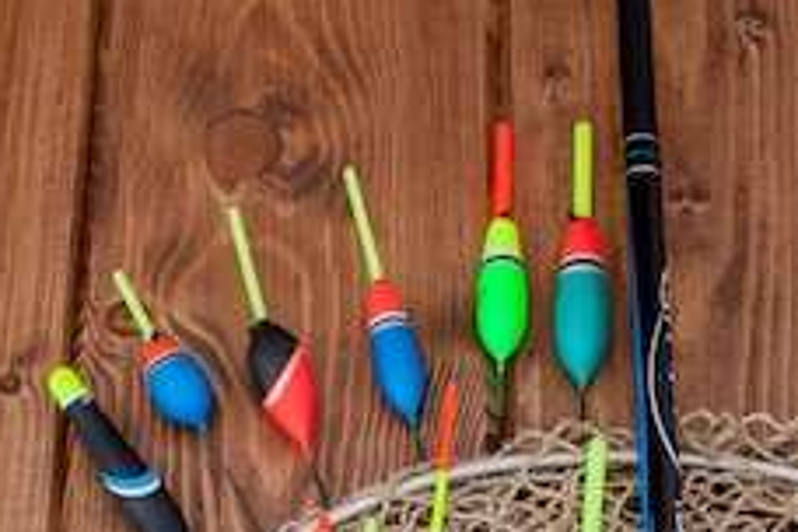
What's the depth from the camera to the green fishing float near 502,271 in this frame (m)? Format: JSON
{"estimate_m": 1.035}
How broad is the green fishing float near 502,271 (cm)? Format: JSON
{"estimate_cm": 1.2}
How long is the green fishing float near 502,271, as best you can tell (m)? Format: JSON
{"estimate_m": 0.081}
